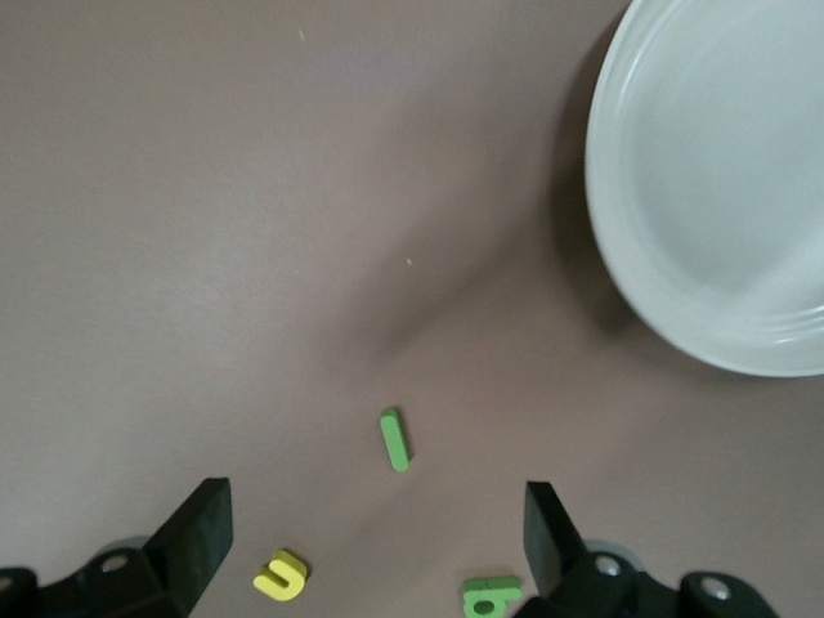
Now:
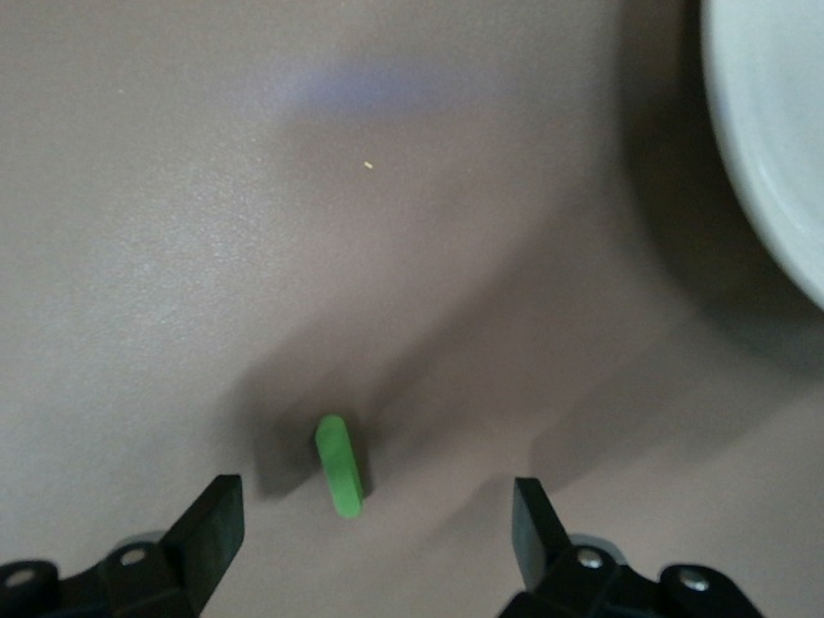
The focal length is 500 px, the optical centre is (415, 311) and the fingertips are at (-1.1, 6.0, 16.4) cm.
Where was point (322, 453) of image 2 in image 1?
[384, 431]
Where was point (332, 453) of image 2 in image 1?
[391, 431]
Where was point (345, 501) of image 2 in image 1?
[398, 461]
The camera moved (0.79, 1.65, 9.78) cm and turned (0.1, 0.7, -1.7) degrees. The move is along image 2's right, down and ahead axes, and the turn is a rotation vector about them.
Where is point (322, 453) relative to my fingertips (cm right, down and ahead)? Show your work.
In image 1: (384, 431)
Lens distortion: small
Without the rotation = (384, 431) rotated by (-0.1, -0.7, 1.7) degrees = (374, 431)
Disparity in x = 374 - 322 = 52 px
Pixels from centre = 374 - 415 = -41 px
Depth = (focal length × move right - pixels from centre × move ahead) / disparity = (500 × 0.79 - (-41) × 9.78) / 52 = (395 - (-400.98)) / 52 = 795.98 / 52 = 15.3 cm
Right of the camera = (x - centre x) × depth / focal length = (322 - 415) × 15.3 / 500 = -2.8 cm
Down from the camera = (y - centre y) × depth / focal length = (453 - 311) × 15.3 / 500 = 4.3 cm
Offset = (right, down, depth) - fingertips = (-2.8, 4.3, 15.3) - (-1.1, 6.0, 16.4) = (-1.7, -1.7, -1.1) cm
Between the fingers? maybe
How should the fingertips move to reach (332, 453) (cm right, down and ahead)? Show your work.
In image 1: (391, 431)
Lens distortion: small
Without the rotation = (391, 431) rotated by (-0.1, -0.7, 1.7) degrees = (381, 431)
Disparity in x = 381 - 332 = 49 px
Pixels from centre = 381 - 415 = -34 px
Depth = (focal length × move right - pixels from centre × move ahead) / disparity = (500 × 0.79 - (-34) × 9.78) / 49 = (395 - (-332.52)) / 49 = 727.52 / 49 = 14.8 cm
Right of the camera = (x - centre x) × depth / focal length = (332 - 415) × 14.8 / 500 = -2.5 cm
Down from the camera = (y - centre y) × depth / focal length = (453 - 311) × 14.8 / 500 = 4.2 cm
Offset = (right, down, depth) - fingertips = (-2.5, 4.2, 14.8) - (-1.1, 6.0, 16.4) = (-1.4, -1.8, -1.6) cm
Between the fingers? no
